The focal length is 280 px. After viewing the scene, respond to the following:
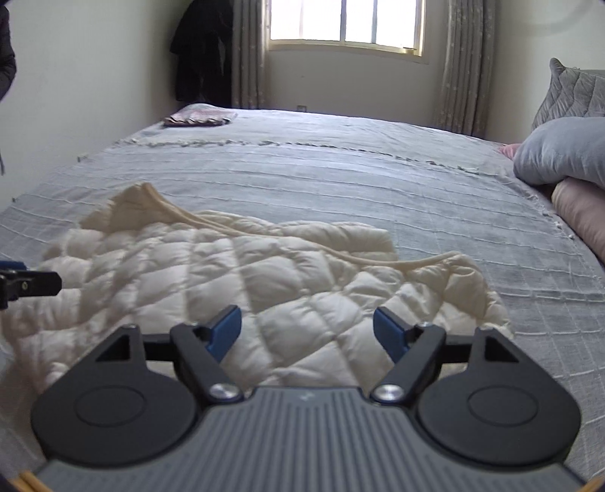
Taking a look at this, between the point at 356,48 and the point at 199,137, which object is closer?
the point at 199,137

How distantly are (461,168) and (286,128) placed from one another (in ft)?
2.12

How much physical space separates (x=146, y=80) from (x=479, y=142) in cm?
222.9

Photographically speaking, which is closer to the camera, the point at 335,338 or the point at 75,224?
the point at 335,338

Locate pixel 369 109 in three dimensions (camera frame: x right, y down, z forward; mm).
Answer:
(542, -1158, 2149)

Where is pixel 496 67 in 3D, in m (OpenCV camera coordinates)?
(1.620, -1.512, 1.594)

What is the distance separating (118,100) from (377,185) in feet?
5.96

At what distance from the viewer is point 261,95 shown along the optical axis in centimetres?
210.1

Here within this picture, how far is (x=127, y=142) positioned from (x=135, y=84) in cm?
110.9

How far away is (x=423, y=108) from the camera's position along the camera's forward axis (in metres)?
2.03

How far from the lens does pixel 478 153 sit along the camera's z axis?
95.2 cm

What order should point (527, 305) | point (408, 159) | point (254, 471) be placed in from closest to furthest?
1. point (254, 471)
2. point (527, 305)
3. point (408, 159)

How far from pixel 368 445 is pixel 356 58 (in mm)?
2520

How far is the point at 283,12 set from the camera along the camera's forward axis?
6.090 feet

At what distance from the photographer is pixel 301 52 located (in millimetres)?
1971

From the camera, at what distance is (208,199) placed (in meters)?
0.49

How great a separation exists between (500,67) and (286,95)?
1.90 metres

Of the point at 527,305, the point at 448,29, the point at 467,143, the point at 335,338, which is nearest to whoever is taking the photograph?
the point at 335,338

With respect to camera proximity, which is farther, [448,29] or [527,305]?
[448,29]

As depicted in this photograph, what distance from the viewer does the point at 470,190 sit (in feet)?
1.97

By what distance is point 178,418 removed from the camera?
0.150 ft

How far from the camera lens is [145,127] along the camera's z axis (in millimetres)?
1720

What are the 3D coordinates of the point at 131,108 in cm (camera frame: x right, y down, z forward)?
(-122.7, -96.8, 152.6)
